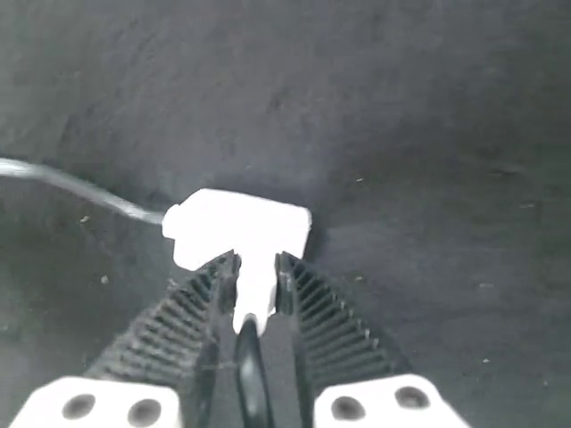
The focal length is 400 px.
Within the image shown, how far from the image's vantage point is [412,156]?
0.15 meters

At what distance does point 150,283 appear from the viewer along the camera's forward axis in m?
0.19

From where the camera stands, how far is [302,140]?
6.14 inches

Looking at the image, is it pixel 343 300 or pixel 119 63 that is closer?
pixel 343 300

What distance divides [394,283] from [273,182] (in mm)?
65

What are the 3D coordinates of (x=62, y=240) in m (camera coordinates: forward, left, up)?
(0.187, 0.100, -0.015)

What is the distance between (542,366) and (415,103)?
0.12m

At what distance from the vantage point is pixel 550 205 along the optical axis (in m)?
0.15

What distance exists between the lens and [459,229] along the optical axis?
15.7 centimetres

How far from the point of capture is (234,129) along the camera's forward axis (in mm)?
159

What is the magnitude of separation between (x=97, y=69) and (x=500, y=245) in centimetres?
17.1

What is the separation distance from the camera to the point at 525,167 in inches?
5.77

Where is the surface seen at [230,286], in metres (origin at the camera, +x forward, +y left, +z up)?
(0.115, 0.014, -0.022)

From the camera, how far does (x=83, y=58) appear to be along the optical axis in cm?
15.9

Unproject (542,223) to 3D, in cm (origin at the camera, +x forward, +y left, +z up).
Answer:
(15.2, -9.7, -0.6)

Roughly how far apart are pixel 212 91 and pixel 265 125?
0.02 m

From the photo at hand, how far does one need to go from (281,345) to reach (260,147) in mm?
91

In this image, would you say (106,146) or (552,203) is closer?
(552,203)

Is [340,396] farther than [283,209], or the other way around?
[283,209]

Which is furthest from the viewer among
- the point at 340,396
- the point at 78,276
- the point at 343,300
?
the point at 78,276

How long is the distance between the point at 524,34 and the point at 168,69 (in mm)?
126

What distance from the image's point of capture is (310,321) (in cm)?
9.7

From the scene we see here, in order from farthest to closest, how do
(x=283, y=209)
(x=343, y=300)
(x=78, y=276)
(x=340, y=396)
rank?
(x=78, y=276) > (x=283, y=209) > (x=343, y=300) > (x=340, y=396)
